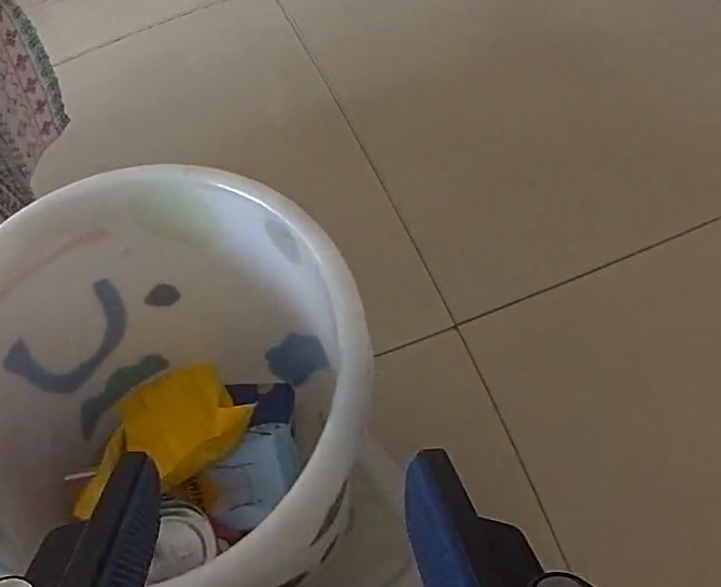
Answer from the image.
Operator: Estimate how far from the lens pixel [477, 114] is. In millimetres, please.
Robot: 700
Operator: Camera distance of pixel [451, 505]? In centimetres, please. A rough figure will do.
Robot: 10
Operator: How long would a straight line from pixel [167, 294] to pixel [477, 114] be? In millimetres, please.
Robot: 472
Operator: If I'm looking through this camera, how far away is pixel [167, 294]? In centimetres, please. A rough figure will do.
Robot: 34
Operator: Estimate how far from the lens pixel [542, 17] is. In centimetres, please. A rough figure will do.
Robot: 79
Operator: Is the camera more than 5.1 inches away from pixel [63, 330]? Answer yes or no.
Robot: Yes.
